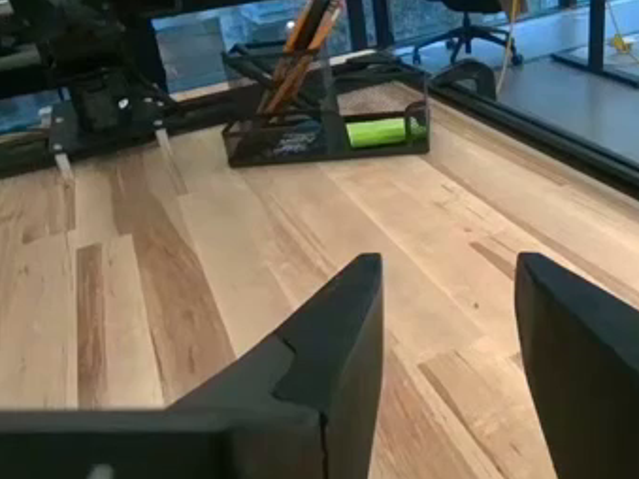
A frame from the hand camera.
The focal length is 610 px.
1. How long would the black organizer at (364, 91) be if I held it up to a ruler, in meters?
0.22 m
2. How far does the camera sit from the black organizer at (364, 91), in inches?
30 in
